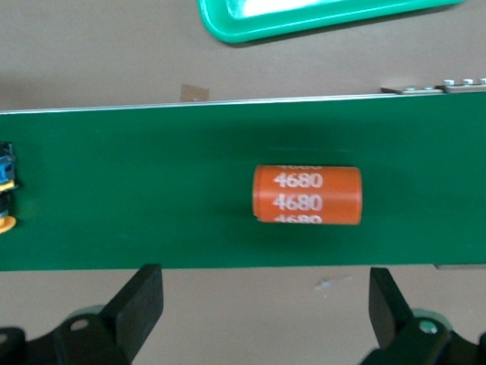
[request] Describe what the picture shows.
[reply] An orange cylinder marked 4680 lies on a green strip that looks like a conveyor belt, with black gripper fingers at the bottom, part of a green tray at the top and a partly visible blue, black and yellow object at the left edge.
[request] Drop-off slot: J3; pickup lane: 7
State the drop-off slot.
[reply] J3
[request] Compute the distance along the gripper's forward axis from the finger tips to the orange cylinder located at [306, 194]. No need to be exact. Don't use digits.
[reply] Ten centimetres.
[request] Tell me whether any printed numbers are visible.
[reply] Yes, there are.
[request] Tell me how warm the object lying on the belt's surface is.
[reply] Can't tell from a photo.
